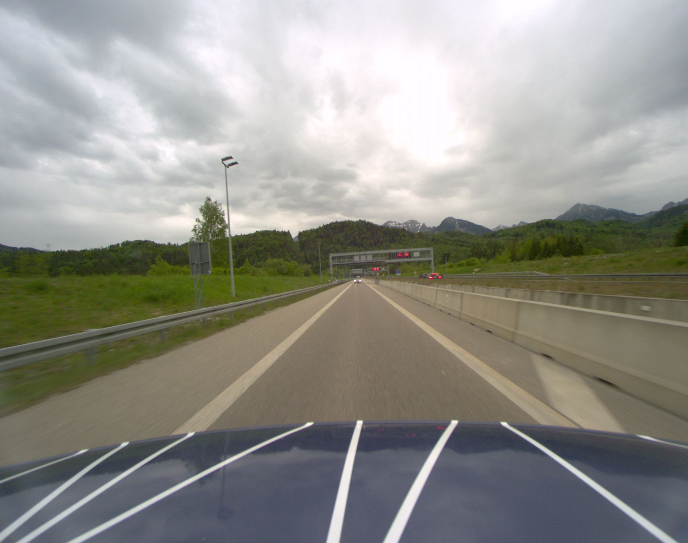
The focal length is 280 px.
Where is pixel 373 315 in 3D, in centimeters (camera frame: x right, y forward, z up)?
(132, 1198, -190)

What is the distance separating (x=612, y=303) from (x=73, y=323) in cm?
1617

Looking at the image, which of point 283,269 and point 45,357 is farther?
point 283,269

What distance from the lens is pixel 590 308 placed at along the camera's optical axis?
725 centimetres

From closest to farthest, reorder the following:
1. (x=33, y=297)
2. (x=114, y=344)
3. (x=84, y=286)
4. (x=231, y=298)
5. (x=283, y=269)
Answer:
(x=114, y=344), (x=33, y=297), (x=84, y=286), (x=231, y=298), (x=283, y=269)

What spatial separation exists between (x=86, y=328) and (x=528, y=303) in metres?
15.5

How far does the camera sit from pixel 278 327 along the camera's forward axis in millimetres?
10042

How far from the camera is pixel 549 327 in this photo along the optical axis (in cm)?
466

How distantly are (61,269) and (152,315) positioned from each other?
575 centimetres

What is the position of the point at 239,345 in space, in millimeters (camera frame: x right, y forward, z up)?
(-2687, 7453, -1950)

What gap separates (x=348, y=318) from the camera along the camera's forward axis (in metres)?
11.3

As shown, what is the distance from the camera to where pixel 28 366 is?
4.42 metres

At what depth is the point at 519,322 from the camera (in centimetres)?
559

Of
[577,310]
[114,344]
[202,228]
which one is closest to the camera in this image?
[114,344]

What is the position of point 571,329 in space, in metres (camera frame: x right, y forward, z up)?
(3.54, 4.12, -0.90)

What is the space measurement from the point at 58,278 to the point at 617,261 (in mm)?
44164

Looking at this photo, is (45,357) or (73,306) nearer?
(45,357)

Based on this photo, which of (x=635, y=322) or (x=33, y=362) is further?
(x=635, y=322)

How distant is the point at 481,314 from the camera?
298 inches

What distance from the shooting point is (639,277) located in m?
18.4

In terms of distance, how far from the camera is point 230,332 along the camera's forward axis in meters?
9.42

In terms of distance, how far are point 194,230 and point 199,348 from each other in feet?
112

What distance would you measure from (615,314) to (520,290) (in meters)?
5.15
